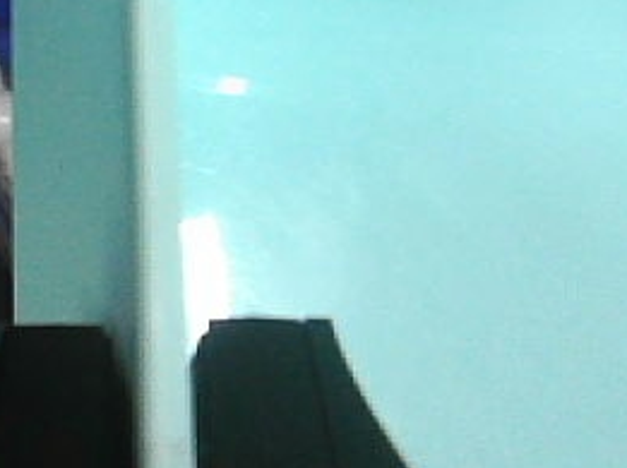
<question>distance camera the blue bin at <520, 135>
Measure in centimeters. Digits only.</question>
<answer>24.4</answer>
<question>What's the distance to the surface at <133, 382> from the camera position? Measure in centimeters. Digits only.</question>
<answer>10.5</answer>
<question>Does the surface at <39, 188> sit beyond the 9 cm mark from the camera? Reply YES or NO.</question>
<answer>YES</answer>
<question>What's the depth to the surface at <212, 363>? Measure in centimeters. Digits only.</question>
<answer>10.4</answer>
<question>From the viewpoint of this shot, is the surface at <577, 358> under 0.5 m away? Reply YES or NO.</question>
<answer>YES</answer>
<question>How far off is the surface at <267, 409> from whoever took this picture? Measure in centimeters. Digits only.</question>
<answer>9.9</answer>
